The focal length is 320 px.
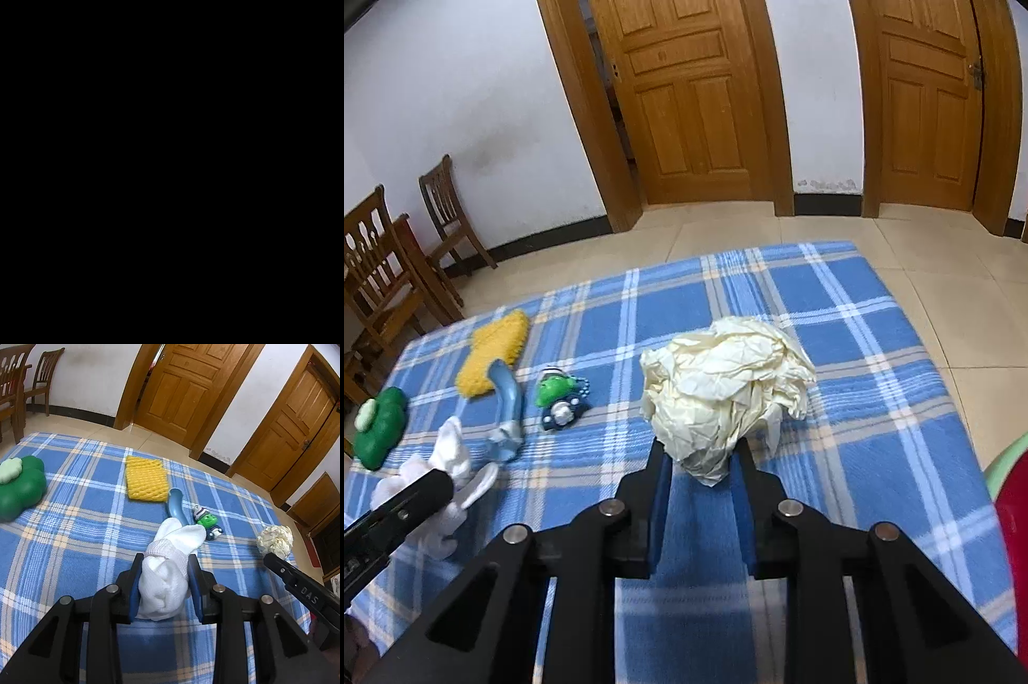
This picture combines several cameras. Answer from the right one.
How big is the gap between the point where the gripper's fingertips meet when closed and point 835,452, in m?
0.063

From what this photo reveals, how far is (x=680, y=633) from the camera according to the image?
9.0 centimetres

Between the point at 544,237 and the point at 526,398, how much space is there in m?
1.930

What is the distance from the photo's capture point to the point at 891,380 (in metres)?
0.150

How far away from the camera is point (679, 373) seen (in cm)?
10.6

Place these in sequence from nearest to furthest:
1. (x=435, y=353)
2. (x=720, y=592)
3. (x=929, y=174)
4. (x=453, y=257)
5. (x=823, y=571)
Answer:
1. (x=823, y=571)
2. (x=720, y=592)
3. (x=435, y=353)
4. (x=929, y=174)
5. (x=453, y=257)

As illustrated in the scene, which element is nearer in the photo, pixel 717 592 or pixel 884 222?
pixel 717 592

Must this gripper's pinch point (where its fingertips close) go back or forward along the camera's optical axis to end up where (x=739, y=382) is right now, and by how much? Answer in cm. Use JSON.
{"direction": "back", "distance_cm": 2.2}

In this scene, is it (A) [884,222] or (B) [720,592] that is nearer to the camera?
(B) [720,592]

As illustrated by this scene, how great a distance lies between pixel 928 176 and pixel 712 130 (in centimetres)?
123.1

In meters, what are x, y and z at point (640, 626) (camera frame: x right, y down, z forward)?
(-0.020, 0.116, 0.094)

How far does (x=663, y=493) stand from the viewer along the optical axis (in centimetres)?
8.9

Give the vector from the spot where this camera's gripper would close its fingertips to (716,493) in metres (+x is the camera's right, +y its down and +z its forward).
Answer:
(0.007, 0.021, 0.007)

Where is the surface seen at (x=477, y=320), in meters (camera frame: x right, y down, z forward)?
(-0.231, -0.028, 0.306)

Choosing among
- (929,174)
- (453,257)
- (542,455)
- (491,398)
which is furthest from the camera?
(453,257)

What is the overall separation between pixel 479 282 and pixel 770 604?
2362mm

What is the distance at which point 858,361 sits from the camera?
164mm

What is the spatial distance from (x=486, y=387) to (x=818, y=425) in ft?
0.741

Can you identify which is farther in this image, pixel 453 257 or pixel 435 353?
pixel 453 257

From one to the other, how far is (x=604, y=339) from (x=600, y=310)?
0.121 ft

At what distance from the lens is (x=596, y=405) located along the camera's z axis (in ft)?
0.605

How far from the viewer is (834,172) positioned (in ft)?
4.125

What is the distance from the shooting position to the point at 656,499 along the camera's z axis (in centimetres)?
7.9

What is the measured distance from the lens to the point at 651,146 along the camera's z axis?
1613mm

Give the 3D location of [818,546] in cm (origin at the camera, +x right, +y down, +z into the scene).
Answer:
(2.9, 4.4, 5.6)

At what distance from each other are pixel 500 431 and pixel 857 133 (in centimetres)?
161.0

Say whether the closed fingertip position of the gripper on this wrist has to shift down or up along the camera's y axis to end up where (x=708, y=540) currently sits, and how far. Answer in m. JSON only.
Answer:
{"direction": "down", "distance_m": 0.037}
